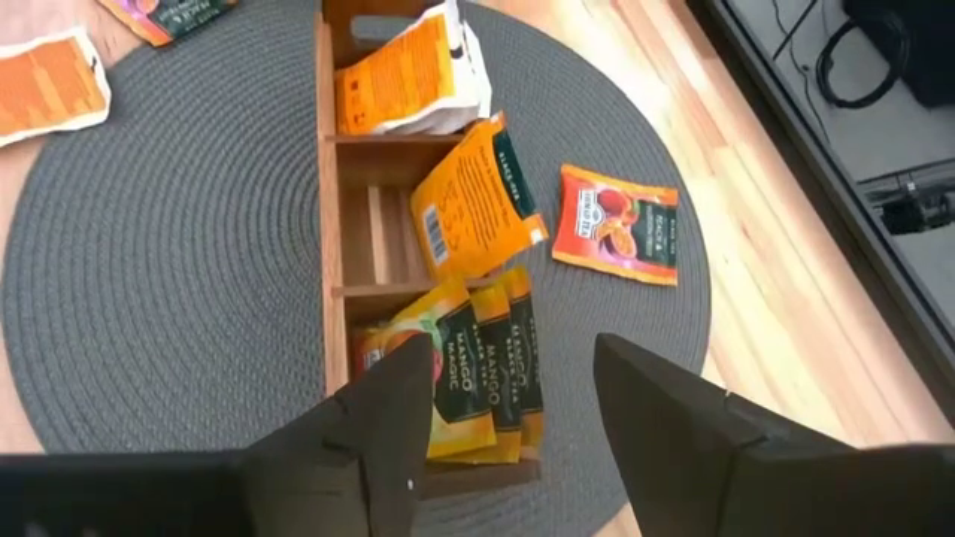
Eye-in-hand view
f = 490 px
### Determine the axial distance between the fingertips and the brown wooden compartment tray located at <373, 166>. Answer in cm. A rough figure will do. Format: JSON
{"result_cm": 15}

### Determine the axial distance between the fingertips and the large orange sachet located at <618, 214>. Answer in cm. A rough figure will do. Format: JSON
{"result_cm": 19}

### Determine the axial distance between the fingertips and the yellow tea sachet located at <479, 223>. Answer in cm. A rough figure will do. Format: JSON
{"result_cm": 12}

